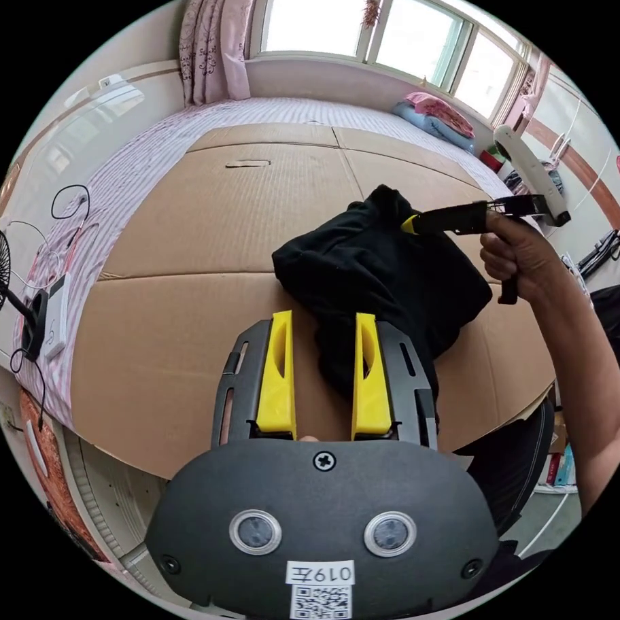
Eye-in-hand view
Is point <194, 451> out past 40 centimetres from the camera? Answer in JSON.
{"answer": false}

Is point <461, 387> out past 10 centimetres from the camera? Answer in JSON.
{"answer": true}

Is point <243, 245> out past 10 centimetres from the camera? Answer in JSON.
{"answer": true}

